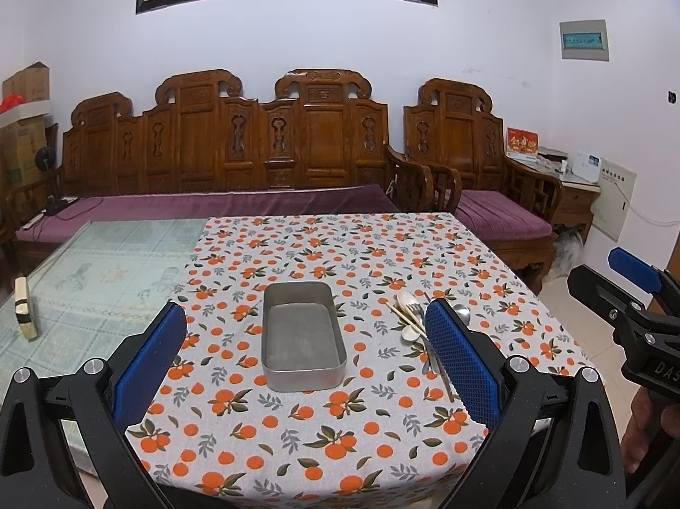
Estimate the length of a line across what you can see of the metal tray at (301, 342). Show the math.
Actual size ≈ 13.8 cm
Edge pixels: (261, 337), (341, 335)
Apparent size = √((341 − 261)² + (337 − 335)²) = 80 px
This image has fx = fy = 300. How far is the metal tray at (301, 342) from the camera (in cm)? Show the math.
Distance from the camera = focal length × actual size ÷ apparent size = 300 × 13.8 ÷ 80 = 51.8 cm
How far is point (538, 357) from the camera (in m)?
0.375
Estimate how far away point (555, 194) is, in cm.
109.3
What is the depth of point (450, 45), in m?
1.406
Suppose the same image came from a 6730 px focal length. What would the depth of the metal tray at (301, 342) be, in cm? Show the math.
Distance from the camera = focal length × actual size ÷ apparent size = 6730 × 13.8 ÷ 80 = 1160.9 cm
